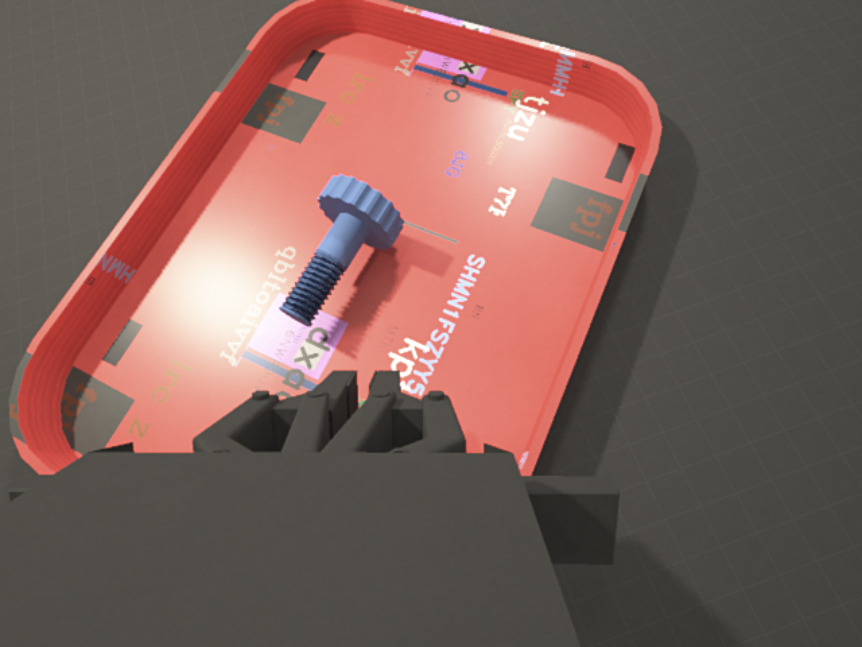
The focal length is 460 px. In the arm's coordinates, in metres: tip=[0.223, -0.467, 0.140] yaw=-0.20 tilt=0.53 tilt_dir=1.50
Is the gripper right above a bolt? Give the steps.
Bolt: at (342, 241)
Spot straight below the gripper: (387, 412)
Offset right in the picture ≈ -0.017 m
Offset up in the picture ≈ 0.069 m
Picture right, in the arm's axes = (cos(yaw), sin(yaw)) = (cos(-0.20), sin(-0.20)) = (0.980, -0.199)
Picture up, in the arm's axes = (-sin(yaw), cos(yaw)) = (0.199, 0.980)
Move = offset right * picture right + offset up * picture up = -0.017 * (0.980, -0.199) + 0.069 * (0.199, 0.980) = (-0.003, 0.071) m
Target = tip + move = (0.223, -0.467) + (-0.003, 0.071) = (0.220, -0.396) m
Length of the move = sqrt((-0.003)^2 + 0.071^2) = 0.071 m
Lined up (within 0.02 m)? 0.071 >= 0.02, so no
